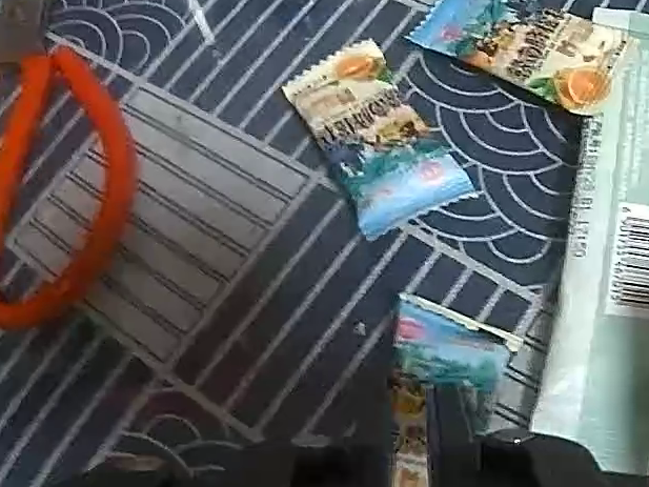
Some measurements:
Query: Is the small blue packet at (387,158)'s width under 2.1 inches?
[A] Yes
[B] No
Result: [A]
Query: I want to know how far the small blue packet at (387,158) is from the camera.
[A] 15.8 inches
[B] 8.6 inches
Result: [B]
